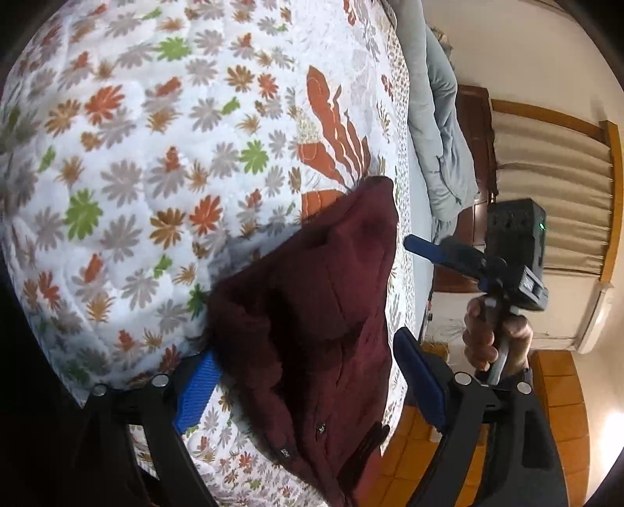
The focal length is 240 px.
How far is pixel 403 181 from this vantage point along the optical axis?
514mm

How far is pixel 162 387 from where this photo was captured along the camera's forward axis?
0.195 feet

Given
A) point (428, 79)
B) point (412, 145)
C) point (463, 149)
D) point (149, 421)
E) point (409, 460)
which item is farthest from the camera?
point (409, 460)

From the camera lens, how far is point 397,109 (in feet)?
1.384

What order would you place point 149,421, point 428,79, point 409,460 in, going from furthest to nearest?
point 409,460, point 428,79, point 149,421

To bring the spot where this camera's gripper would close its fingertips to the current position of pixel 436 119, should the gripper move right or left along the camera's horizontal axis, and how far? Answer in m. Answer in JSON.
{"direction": "right", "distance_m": 0.552}

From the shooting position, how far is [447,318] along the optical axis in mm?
2171

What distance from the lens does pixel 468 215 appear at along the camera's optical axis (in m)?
1.643

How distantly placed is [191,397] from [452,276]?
222.7cm

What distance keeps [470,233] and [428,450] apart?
1796mm

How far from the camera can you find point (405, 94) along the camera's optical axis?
0.491m

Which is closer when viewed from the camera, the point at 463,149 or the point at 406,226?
the point at 406,226

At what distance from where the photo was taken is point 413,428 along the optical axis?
1513 millimetres

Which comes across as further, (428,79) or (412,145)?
(412,145)

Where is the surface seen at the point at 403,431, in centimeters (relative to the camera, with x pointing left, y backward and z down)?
(-73.5, -150.7, 133.8)

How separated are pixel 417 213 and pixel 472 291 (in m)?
1.560

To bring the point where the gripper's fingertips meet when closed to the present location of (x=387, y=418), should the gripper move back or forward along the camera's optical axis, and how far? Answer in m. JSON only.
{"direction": "forward", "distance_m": 0.400}

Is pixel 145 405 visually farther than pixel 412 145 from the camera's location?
No

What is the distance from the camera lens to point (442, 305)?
83.75 inches

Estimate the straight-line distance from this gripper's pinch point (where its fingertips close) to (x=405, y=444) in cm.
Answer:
198.2

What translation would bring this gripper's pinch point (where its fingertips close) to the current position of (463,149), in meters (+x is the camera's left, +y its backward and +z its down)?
(-0.861, -0.916, -0.699)

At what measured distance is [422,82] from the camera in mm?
512

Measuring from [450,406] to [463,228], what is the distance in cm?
207.1

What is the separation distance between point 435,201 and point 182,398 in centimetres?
139.7

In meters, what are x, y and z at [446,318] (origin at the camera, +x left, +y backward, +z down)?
(-1.394, -2.175, 0.537)

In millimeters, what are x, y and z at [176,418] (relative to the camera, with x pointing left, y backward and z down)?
(40, -52, 45)

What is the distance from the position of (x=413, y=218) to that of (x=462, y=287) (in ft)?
5.238
